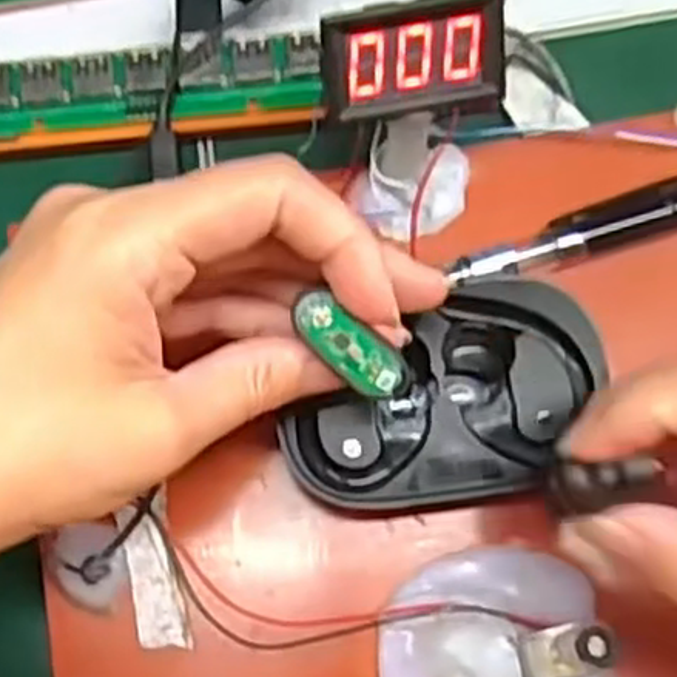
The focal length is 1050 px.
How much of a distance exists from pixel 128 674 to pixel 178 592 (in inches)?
1.11

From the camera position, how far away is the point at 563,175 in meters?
0.336

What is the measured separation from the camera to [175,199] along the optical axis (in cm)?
22.9

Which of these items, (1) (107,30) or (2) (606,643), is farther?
(1) (107,30)

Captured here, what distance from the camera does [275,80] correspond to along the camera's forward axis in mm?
342

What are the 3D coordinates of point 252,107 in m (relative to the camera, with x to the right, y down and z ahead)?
(-0.028, -0.073, 0.343)

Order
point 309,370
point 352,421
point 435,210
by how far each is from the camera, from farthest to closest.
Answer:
point 435,210 > point 352,421 > point 309,370

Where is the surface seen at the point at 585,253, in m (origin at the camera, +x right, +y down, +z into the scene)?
(0.070, -0.024, 0.324)

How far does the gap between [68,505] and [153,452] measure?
0.075 feet

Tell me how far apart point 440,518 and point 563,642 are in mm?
49

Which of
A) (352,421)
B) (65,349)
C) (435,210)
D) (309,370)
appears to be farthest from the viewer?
(435,210)

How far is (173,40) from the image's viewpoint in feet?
1.121

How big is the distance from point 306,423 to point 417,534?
0.050 m

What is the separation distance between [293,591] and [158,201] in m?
0.134

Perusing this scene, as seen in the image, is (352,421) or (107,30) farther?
(107,30)

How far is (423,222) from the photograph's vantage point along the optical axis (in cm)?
33.0

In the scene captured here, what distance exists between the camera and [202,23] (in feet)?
1.126

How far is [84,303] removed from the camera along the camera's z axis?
0.733 feet

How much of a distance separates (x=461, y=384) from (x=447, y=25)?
0.320 ft

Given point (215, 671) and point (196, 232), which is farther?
point (215, 671)

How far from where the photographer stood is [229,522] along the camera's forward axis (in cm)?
31.2

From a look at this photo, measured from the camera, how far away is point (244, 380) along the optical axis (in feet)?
0.835

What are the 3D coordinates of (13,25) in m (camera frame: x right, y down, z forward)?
(-0.110, -0.106, 0.357)
